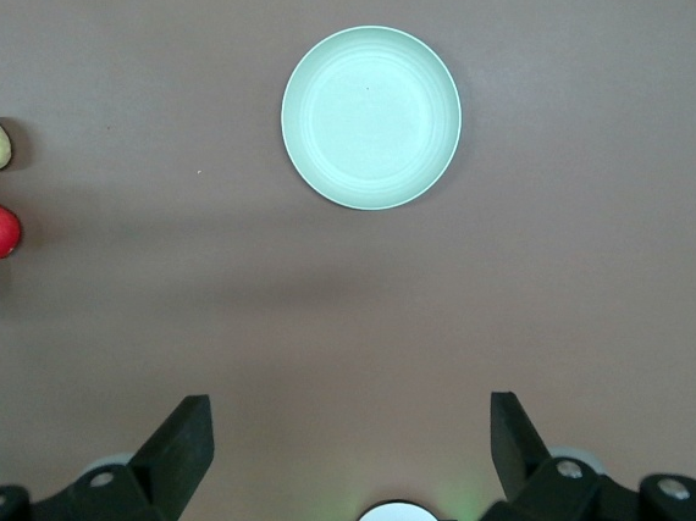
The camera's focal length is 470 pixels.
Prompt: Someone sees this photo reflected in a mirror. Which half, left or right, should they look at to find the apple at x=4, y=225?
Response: right

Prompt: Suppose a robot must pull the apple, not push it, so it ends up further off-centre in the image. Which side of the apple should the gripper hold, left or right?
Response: left

